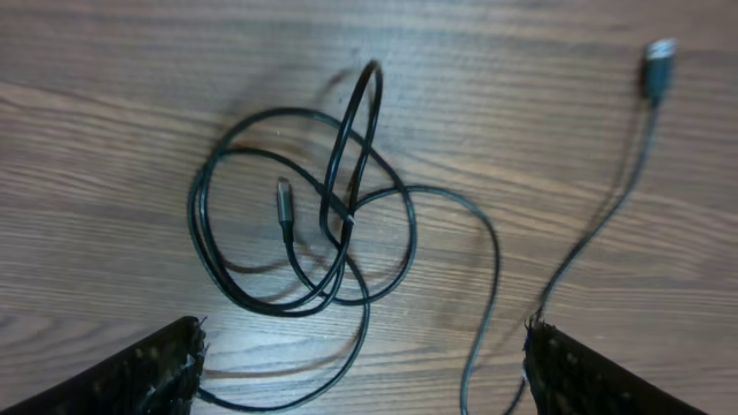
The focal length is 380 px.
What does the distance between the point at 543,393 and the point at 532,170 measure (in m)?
0.235

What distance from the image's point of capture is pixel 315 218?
27.8cm

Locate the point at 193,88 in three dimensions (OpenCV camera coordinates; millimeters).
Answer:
(-114, -77, 240)

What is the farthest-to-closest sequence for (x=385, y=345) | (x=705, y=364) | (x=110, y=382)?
1. (x=705, y=364)
2. (x=385, y=345)
3. (x=110, y=382)

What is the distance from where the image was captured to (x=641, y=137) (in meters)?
0.299

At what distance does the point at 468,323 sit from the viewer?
32.5 cm

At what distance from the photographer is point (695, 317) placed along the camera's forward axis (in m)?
0.364

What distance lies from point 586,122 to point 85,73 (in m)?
0.349

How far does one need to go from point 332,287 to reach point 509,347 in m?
0.175

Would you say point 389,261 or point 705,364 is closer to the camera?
point 389,261

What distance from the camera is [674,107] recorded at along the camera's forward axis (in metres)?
0.296

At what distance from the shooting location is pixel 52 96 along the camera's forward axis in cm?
23.0

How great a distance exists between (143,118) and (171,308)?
0.140 metres

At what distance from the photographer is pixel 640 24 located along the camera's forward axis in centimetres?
27.3

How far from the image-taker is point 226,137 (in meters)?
0.251

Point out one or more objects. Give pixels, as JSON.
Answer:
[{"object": "tangled cables", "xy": [352, 151]}]

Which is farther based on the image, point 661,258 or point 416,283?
point 661,258

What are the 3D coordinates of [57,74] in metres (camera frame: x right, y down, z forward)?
(-0.191, -0.082, 0.227)
